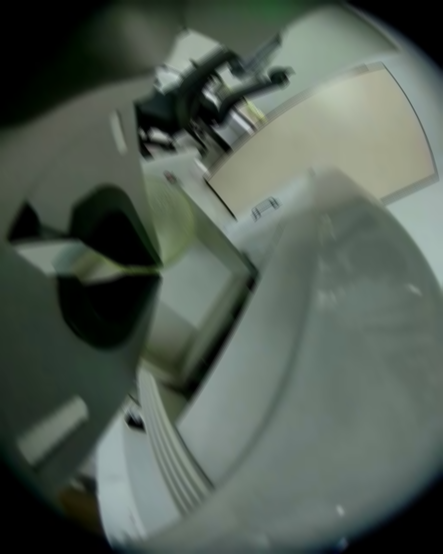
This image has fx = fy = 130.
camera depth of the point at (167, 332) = 8 inches
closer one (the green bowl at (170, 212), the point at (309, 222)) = The green bowl at (170, 212)
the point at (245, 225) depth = 20 inches
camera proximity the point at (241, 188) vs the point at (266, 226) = The point at (266, 226)
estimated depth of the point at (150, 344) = 8 inches
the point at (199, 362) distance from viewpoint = 7 inches
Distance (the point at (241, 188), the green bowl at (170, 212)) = 41 inches
